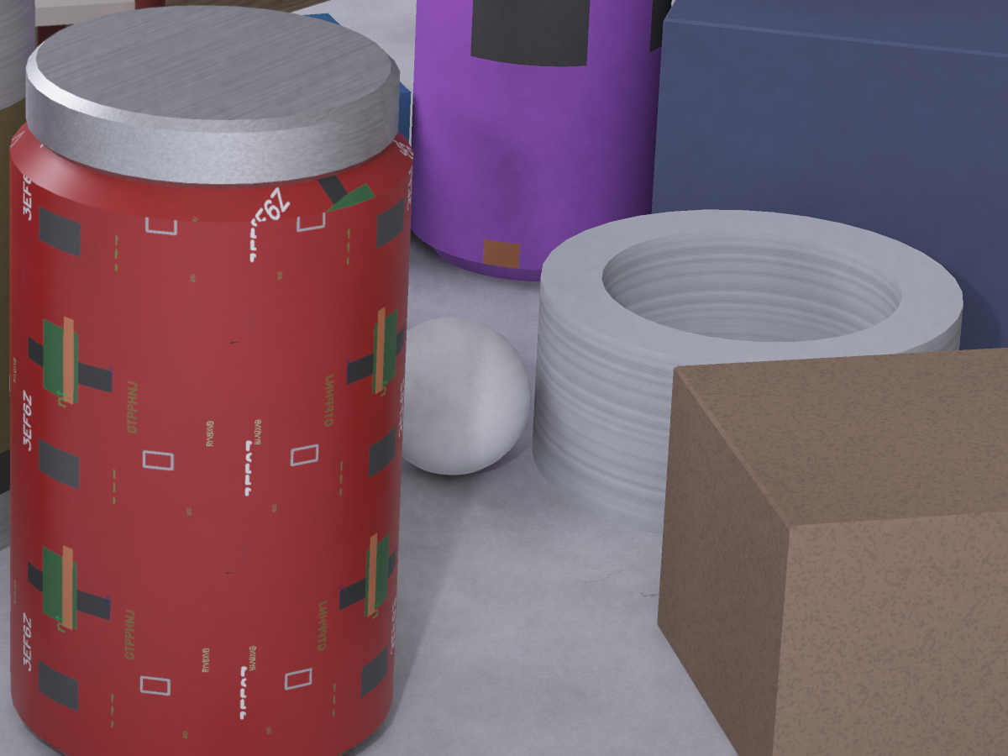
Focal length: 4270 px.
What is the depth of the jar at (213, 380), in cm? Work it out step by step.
Actual size ~ 8.4 cm
Endpoints: (10, 380), (404, 380)
Size in pixels = 404 - 10 = 394 px
Distance = focal length * actual size / size in pixels = 4270 * 8.4 / 394 = 91.0 cm
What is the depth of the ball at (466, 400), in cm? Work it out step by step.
Actual size ~ 3.8 cm
Endpoints: (464, 473), (470, 319)
Size in pixels = sqrt((470 - 464)**2 + (473 - 319)**2) = 154 px
Distance = focal length * actual size / size in pixels = 4270 * 3.8 / 154 = 105.4 cm
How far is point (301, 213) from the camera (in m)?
0.87
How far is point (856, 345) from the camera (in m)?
1.04
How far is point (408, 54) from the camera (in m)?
1.39
